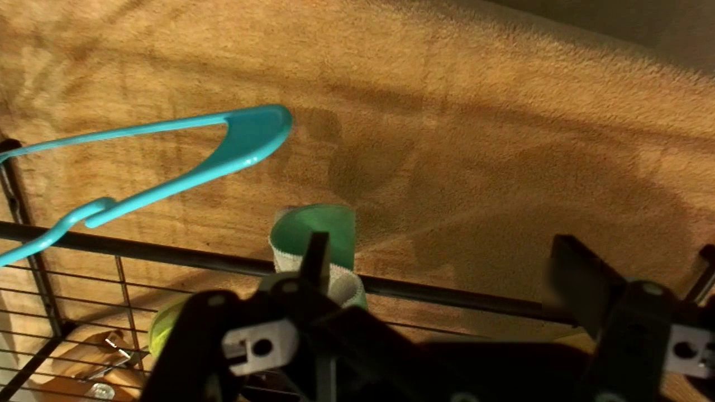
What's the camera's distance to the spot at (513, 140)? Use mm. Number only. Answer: 409
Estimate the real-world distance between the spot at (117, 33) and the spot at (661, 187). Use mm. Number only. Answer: 558
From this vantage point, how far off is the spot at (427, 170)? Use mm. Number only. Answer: 431
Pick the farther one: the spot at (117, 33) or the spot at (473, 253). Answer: spot at (473, 253)
